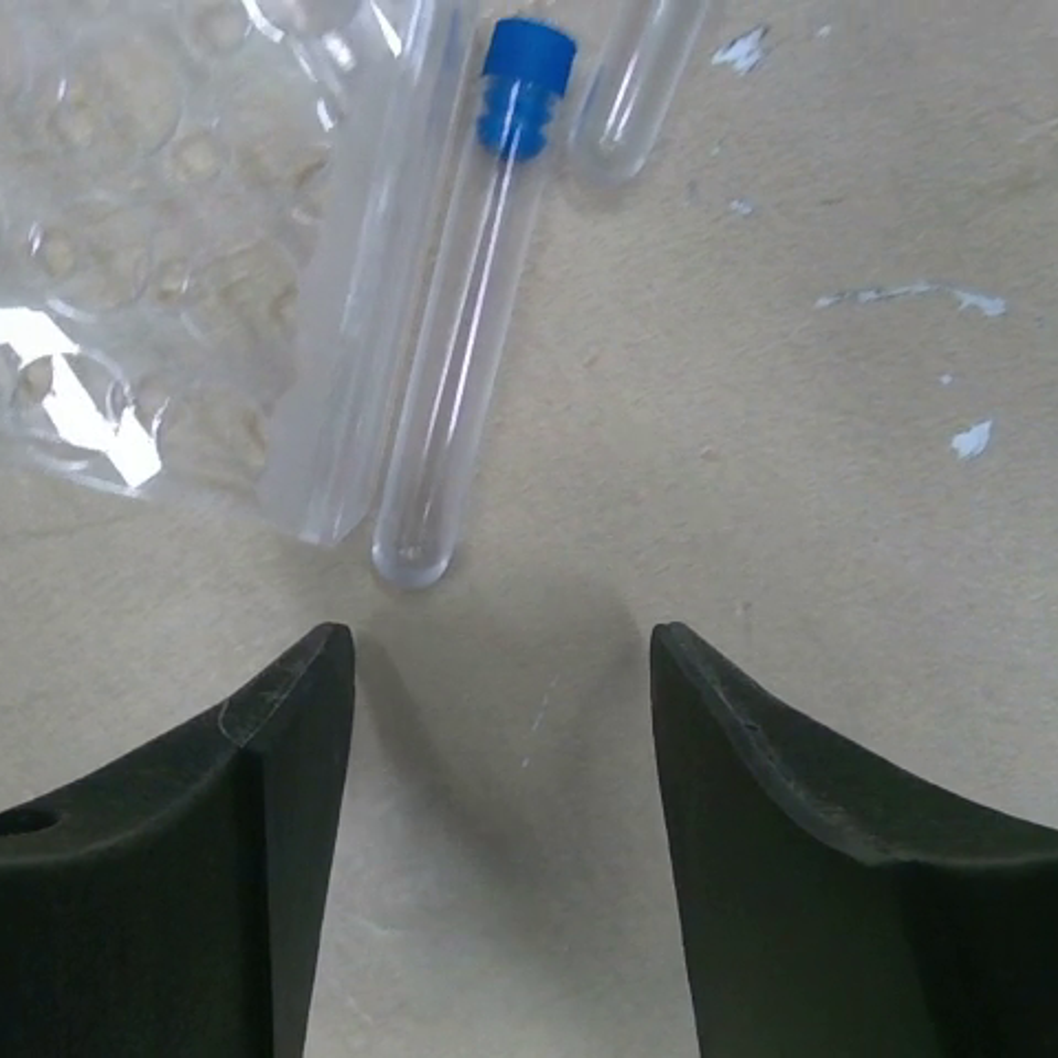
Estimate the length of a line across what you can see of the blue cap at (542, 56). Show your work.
Actual size: about 1.2 cm
Edge pixels: (490, 43), (572, 64)
Apparent size = sqrt((572 - 490)^2 + (64 - 43)^2) = 85 px
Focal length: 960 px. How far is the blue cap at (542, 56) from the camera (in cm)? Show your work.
Distance = focal length * actual size / apparent size = 960 * 1.2 / 85 = 13.6 cm
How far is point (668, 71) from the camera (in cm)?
14.5
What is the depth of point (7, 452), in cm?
15.4
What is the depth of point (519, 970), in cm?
17.2
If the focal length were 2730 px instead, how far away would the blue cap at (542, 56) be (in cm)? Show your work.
Distance = focal length * actual size / apparent size = 2730 * 1.2 / 85 = 38.5 cm
